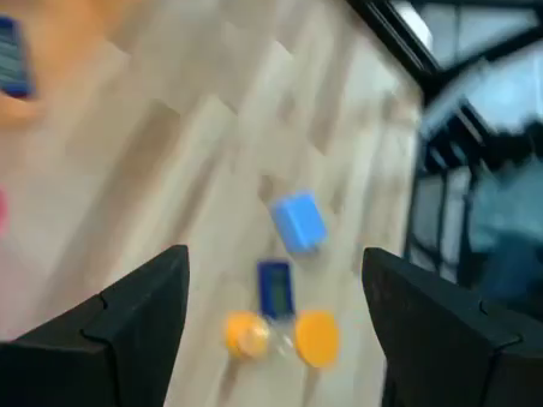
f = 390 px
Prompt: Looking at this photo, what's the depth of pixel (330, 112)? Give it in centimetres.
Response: About 55.1 cm from the camera.

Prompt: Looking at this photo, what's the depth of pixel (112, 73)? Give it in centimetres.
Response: About 34.2 cm from the camera.

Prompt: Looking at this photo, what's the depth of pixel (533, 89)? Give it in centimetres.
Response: About 472.6 cm from the camera.

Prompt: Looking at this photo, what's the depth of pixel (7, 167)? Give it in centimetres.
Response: About 26.9 cm from the camera.

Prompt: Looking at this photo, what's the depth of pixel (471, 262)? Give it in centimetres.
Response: About 218.7 cm from the camera.

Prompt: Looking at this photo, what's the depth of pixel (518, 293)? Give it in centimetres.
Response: About 172.2 cm from the camera.

